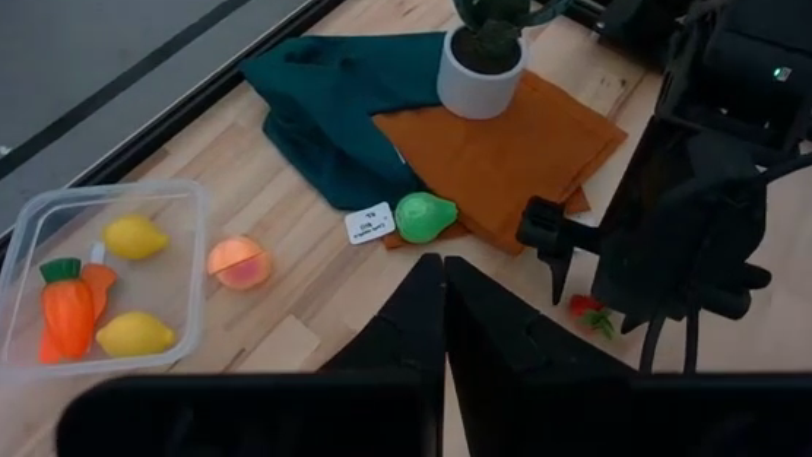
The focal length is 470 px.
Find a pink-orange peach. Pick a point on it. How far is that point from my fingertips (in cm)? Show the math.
Where the fingertips would meet: at (444, 281), depth ≈ 11.0 cm
Pink-orange peach: at (241, 263), depth ≈ 43.8 cm
Forward = object depth - fingertip depth = 43.8 - 11.0 = 32.8 cm
Right of the fingertips ≈ -15.8 cm
Down from the fingertips ≈ 4.1 cm
Total distance = √(forward² + right² + down²) = √(32.8² + (-15.8)² + 4.1²) = 36.6 cm
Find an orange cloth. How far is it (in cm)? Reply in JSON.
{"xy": [506, 151], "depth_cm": 54.8}
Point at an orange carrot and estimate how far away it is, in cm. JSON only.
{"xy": [69, 313], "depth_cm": 41.9}
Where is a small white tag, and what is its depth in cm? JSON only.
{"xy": [370, 224], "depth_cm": 50.2}
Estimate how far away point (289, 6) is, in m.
1.950
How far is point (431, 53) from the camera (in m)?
0.621
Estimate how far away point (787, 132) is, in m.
0.287
